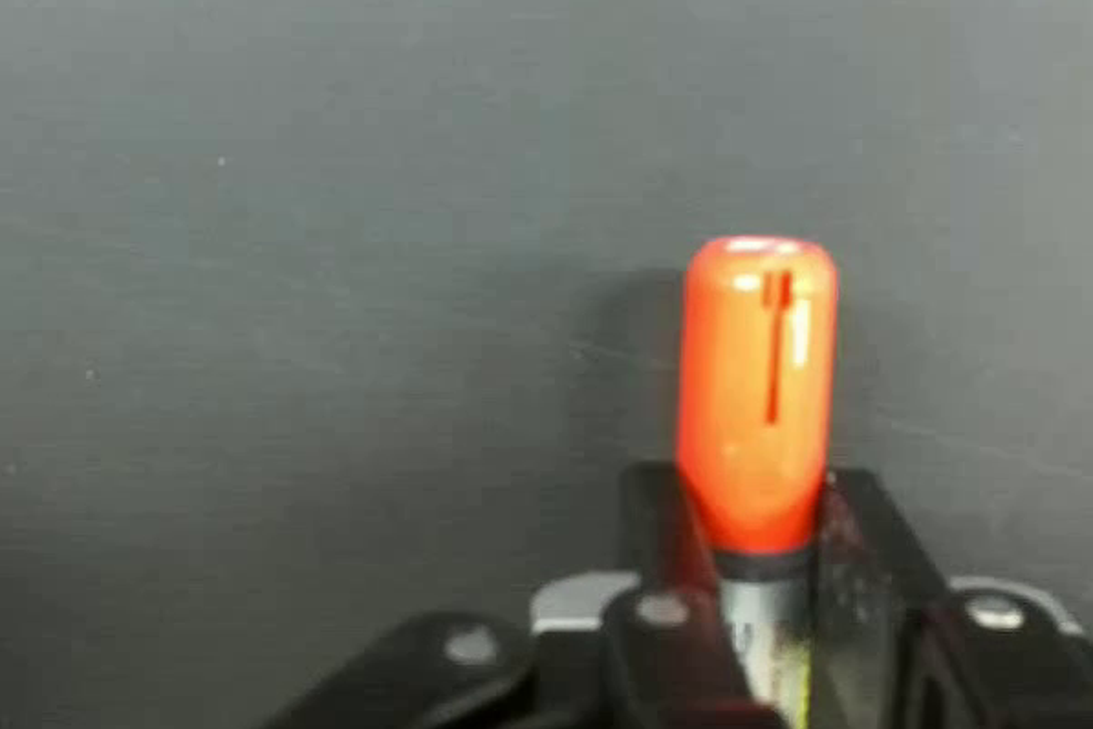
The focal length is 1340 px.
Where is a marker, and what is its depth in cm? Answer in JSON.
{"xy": [758, 295], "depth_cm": 15.9}
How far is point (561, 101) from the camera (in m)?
0.182
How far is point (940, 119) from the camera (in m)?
0.182
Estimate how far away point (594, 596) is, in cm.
14.2
